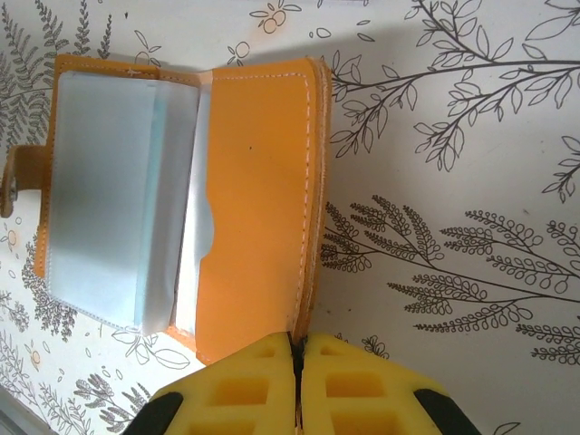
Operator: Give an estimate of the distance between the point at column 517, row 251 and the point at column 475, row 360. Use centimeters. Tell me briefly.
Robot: Close to 3.1 cm.
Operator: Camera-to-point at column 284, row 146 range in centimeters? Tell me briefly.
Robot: I'd estimate 9.4 cm.
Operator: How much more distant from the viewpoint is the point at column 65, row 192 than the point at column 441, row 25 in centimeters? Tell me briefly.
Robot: Approximately 4.8 cm.
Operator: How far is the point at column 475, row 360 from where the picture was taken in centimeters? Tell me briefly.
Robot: Roughly 9.5 cm from the viewpoint.
